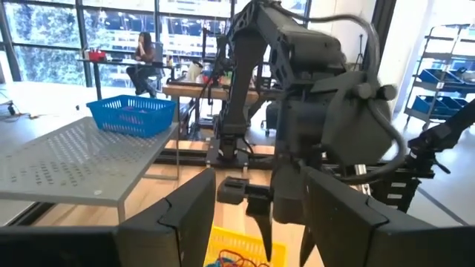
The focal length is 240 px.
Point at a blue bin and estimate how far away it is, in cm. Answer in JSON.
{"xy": [137, 116], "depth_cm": 45.7}
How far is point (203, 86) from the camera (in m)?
1.999
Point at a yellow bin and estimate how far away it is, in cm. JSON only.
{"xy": [243, 244], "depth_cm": 39.3}
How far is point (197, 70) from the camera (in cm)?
210.7
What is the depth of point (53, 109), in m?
3.479
